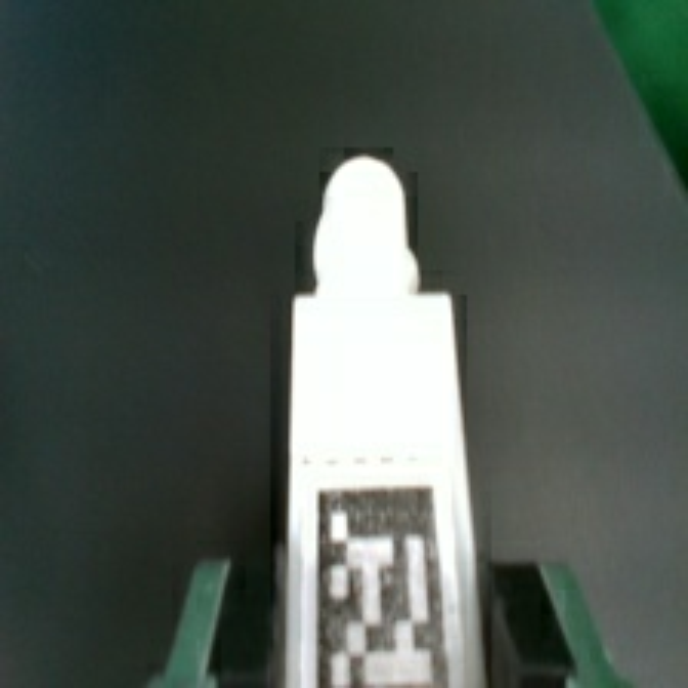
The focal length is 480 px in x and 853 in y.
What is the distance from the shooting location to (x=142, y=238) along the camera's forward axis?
13.2 cm

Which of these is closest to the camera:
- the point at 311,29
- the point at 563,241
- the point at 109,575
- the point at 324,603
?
the point at 324,603

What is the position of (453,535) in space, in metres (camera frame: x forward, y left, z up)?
(0.078, -0.017, -0.018)

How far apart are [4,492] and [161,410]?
0.116ft

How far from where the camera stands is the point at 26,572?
105 mm

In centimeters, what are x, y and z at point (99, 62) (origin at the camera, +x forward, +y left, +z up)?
(15.1, 7.7, 4.8)

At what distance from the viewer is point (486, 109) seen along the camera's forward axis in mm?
148

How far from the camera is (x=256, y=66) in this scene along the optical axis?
15.2 cm

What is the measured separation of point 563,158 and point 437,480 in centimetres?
9.0

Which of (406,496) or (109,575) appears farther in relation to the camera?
(109,575)

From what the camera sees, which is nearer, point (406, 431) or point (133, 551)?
point (406, 431)

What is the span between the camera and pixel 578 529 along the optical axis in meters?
0.11

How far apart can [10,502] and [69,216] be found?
46mm

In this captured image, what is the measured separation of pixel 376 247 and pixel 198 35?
0.10m

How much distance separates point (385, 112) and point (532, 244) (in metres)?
0.05

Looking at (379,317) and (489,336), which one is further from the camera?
(489,336)

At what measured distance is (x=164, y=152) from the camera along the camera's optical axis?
0.462 ft

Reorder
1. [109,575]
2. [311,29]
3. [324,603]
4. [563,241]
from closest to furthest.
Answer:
[324,603] < [109,575] < [563,241] < [311,29]

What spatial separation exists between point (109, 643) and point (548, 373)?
0.350 feet

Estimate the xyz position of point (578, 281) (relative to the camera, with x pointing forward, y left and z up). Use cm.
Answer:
(13.0, -6.2, 0.9)

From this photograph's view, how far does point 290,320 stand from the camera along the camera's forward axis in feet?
0.41

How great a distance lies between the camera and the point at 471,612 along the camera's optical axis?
0.07 metres

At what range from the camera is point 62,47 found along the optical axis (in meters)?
0.15
